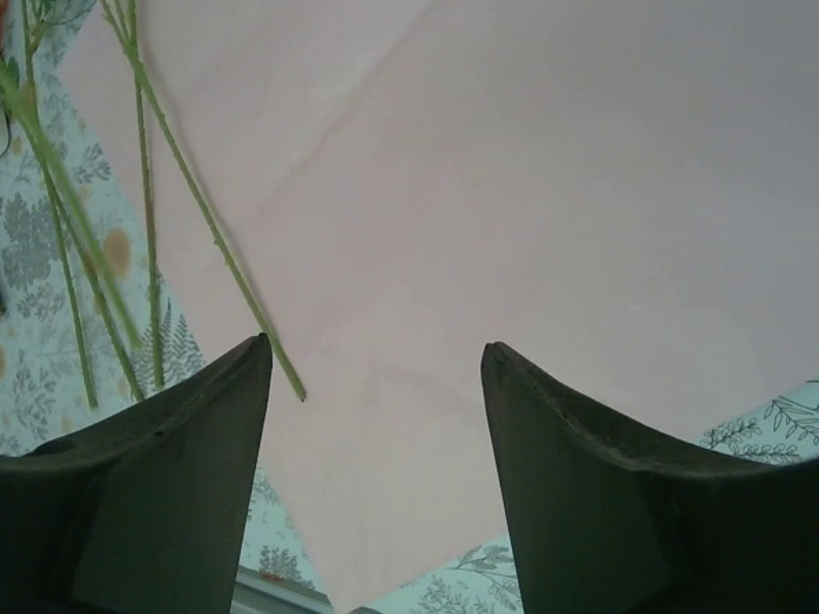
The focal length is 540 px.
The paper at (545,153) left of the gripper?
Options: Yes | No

No

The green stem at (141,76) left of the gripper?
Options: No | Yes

Yes

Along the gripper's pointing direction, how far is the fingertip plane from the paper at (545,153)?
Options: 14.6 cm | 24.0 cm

14.6 cm

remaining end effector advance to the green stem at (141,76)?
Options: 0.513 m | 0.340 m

0.340 m

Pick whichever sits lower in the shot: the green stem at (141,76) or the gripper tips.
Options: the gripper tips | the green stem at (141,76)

the gripper tips

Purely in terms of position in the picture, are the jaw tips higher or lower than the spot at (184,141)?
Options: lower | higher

lower

